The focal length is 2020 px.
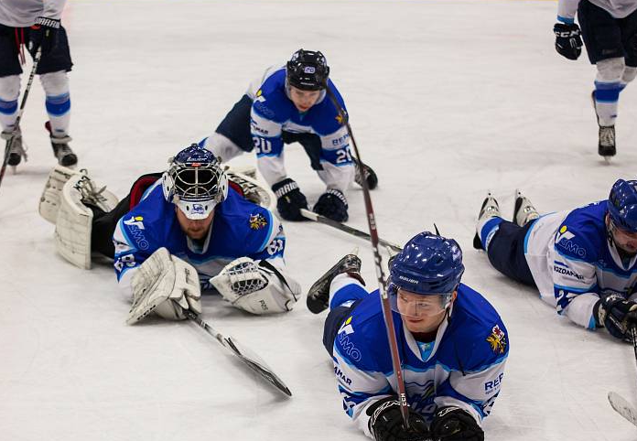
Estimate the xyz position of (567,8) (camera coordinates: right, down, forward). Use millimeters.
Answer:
(1499, -1273, 12135)

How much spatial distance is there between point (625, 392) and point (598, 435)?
25.3 inches

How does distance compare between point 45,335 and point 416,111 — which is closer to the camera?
point 45,335

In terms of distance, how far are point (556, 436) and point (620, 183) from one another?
4.64ft

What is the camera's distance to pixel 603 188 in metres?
11.8

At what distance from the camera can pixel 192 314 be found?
760 centimetres

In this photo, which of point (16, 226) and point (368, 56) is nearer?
point (16, 226)

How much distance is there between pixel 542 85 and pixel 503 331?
11.4 meters

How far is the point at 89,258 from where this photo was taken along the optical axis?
8789 mm

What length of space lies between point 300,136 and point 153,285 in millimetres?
3160

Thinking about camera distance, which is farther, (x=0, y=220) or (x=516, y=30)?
(x=516, y=30)

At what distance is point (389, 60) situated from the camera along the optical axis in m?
18.8

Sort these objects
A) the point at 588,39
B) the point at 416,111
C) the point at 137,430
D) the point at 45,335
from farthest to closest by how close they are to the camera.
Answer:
the point at 416,111 → the point at 588,39 → the point at 45,335 → the point at 137,430

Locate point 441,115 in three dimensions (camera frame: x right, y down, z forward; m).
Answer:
(0.92, -0.78, 15.11)

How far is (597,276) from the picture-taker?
771 cm

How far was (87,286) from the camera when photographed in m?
8.50

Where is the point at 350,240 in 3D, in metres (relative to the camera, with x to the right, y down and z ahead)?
(0.16, 0.10, 9.83)

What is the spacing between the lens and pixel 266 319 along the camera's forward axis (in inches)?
310

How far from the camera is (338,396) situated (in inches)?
261

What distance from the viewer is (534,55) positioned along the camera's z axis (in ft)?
63.9

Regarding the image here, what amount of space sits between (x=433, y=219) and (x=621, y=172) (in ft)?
7.48

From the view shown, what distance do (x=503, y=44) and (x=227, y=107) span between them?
225 inches

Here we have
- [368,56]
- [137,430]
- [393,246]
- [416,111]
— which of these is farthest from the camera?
[368,56]
